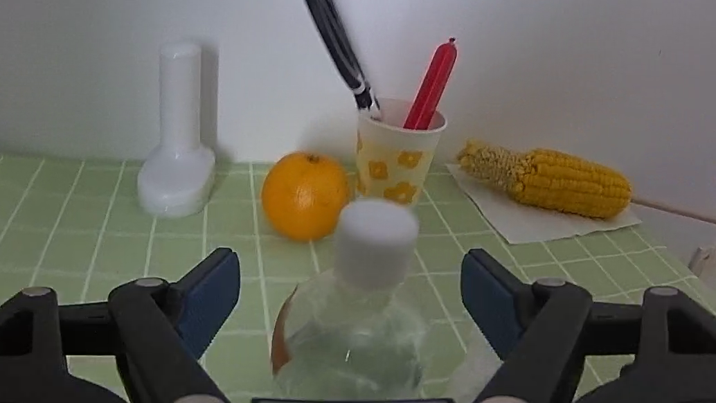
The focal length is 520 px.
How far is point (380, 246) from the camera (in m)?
0.132
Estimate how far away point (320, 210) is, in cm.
33.6
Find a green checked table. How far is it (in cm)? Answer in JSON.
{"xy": [27, 243], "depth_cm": 28.5}
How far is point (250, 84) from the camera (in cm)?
41.8
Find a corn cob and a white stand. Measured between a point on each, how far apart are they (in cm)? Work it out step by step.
Corn cob: pixel (553, 181), depth ≈ 42.5 cm
White stand: pixel (179, 149), depth ≈ 37.5 cm
Difference across the image ≈ 30.5 cm
Depth difference = 42.5 − 37.5 = 5.0 cm
Total distance = √(difference across the image² + depth difference²) = √(30.5² + 5.0²) = 30.9 cm
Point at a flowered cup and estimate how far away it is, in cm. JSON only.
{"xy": [399, 153], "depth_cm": 37.4}
